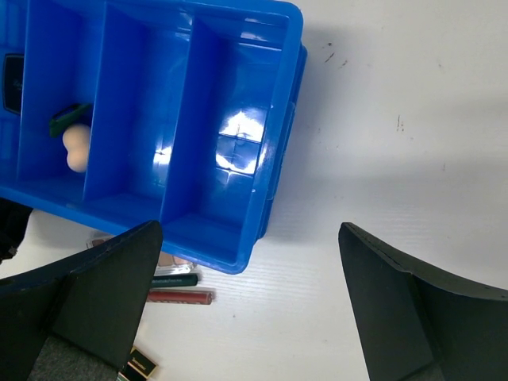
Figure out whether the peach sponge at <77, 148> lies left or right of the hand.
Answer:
Left
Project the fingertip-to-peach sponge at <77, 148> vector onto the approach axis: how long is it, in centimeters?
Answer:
14.9 cm
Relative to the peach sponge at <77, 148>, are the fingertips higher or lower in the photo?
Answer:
Lower
